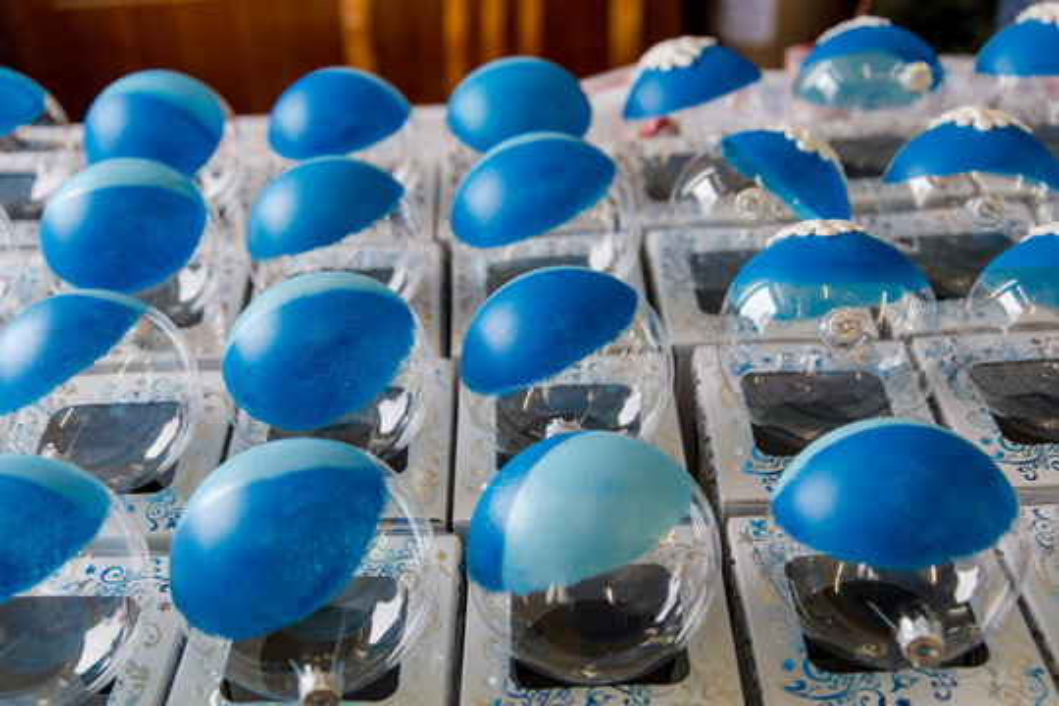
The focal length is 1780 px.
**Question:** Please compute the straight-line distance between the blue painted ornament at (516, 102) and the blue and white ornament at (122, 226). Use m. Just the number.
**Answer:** 0.222

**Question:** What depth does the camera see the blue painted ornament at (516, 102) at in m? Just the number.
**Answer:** 0.934

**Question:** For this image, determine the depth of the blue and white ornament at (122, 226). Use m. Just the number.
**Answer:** 0.831

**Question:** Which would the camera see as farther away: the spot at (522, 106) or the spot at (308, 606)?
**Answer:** spot at (522, 106)

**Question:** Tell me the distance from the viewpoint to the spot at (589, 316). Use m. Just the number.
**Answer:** 0.734

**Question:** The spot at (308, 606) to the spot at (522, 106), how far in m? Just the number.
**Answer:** 0.371

